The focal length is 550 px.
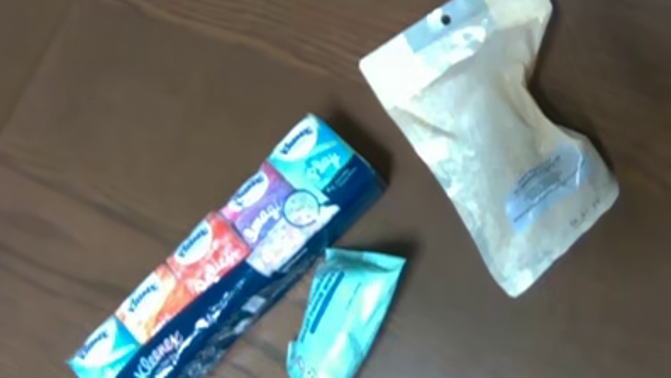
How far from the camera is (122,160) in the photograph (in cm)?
53.5

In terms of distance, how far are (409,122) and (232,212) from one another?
158 mm

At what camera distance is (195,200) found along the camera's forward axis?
1.652 ft

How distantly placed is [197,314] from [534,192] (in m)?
0.26

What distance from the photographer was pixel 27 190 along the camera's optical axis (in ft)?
1.82

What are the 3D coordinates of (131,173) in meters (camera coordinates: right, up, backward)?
(-0.183, 0.013, -0.529)

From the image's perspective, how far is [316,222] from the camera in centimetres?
40.8

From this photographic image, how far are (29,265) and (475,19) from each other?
0.45m

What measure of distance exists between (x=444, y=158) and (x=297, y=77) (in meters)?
0.16

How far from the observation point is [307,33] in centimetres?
52.0

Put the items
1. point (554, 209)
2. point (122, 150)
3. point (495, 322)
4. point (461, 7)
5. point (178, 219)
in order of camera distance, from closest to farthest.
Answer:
point (554, 209) → point (495, 322) → point (461, 7) → point (178, 219) → point (122, 150)

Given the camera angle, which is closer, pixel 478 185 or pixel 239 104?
pixel 478 185

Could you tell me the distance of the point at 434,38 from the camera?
0.45m

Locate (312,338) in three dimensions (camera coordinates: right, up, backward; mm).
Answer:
(-16, -108, -396)

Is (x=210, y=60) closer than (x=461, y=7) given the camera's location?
No

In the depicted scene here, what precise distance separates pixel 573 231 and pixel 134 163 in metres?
0.39

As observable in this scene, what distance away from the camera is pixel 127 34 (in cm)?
57.2

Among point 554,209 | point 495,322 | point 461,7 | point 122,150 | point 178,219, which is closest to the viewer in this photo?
point 554,209

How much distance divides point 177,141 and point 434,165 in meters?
0.24

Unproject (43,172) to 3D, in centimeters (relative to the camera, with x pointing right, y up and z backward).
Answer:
(-27.3, 1.4, -55.6)

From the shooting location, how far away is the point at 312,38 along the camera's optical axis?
0.52 metres

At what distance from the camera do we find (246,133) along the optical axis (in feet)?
1.67

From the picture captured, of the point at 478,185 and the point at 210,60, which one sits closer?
the point at 478,185
